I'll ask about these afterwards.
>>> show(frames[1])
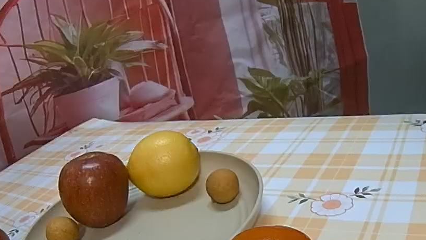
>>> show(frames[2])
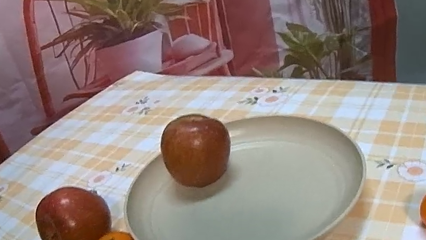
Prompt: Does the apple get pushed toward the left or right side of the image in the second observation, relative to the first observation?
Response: Right

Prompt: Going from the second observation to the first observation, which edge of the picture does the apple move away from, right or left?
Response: Right

